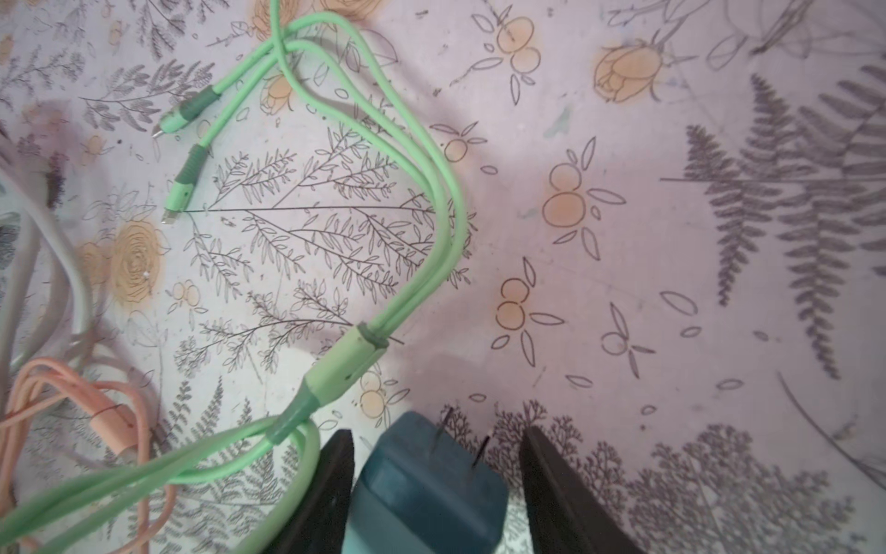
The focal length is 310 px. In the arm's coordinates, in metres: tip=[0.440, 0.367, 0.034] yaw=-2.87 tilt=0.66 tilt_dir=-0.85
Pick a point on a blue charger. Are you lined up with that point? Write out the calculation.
Blue charger: pixel (429, 499)
Going straight down, the gripper lands at: (434, 447)
Error right in the image ≈ 0.002 m
Error up in the image ≈ -0.009 m
Image right, in the arm's axes = (cos(yaw), sin(yaw)) = (cos(-2.87), sin(-2.87)) = (-0.963, -0.268)
Image up, in the arm's axes = (-sin(yaw), cos(yaw)) = (0.268, -0.963)
Move = error right × image right + error up × image up = 0.002 × (-0.963, -0.268) + (-0.009) × (0.268, -0.963) = (-0.004, 0.008) m
New position = tip + move = (0.440, 0.367) + (-0.004, 0.008) = (0.436, 0.375) m
Length of the move = √((-0.004)² + 0.008²) = 0.009 m
Lined up (within 0.02 m)? 0.009 < 0.02, so yes
